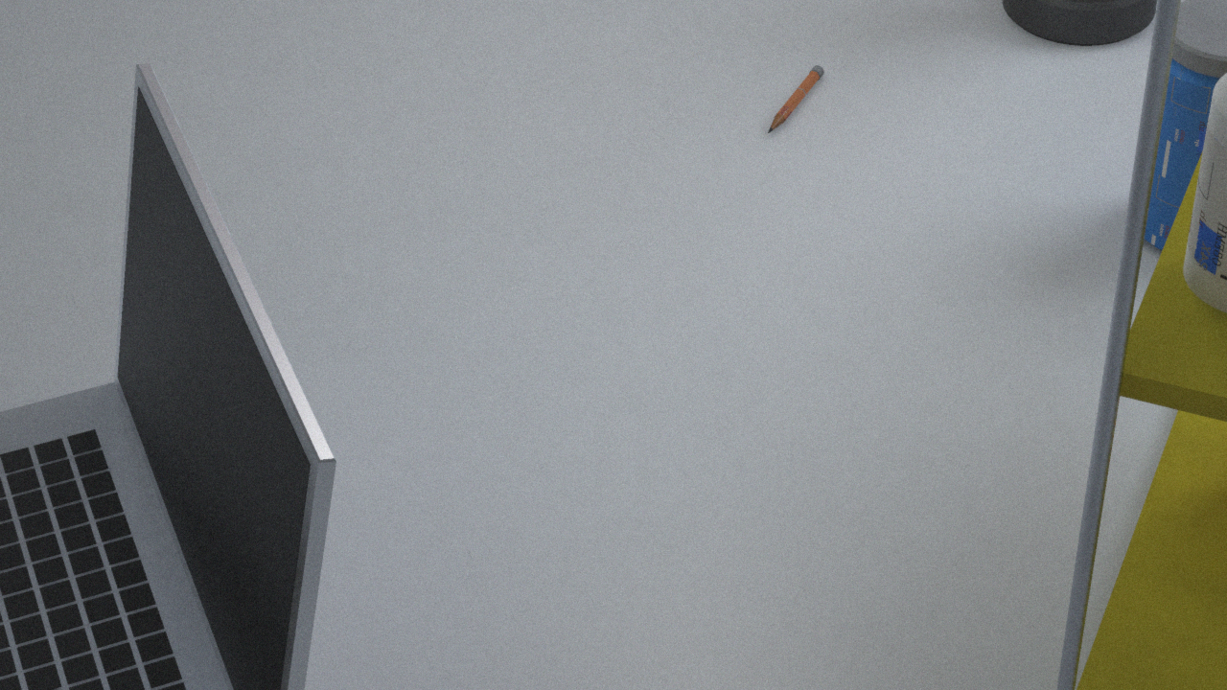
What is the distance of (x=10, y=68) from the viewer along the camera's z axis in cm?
162.2

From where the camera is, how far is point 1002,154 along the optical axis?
1511mm

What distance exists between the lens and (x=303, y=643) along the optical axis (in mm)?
1028

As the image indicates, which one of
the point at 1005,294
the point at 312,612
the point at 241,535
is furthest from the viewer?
the point at 1005,294

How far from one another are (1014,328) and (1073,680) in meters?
0.342

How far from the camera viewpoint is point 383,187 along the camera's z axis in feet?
4.915

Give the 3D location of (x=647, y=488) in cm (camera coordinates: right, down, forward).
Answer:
(1.9, 7.9, 126.8)

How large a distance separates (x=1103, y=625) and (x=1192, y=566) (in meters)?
0.067

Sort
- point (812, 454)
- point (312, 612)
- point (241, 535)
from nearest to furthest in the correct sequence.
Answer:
point (312, 612), point (241, 535), point (812, 454)

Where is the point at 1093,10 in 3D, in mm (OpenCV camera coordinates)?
(333, -233, 1590)

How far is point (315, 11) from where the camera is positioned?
1.672 m

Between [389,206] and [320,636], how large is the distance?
0.381 metres

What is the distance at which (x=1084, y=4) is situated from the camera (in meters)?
1.591

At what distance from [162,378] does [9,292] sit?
0.814 feet

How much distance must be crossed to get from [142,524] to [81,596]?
59 mm

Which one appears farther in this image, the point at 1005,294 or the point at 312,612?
the point at 1005,294

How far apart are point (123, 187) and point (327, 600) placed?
0.418 m

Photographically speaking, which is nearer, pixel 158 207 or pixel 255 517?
pixel 255 517

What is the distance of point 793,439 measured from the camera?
1297 mm

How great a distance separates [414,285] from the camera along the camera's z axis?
141.6 cm

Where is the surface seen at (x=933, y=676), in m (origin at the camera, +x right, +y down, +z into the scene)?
(0.161, 0.167, 1.156)

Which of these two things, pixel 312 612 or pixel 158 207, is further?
pixel 158 207

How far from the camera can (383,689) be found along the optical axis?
3.796 feet
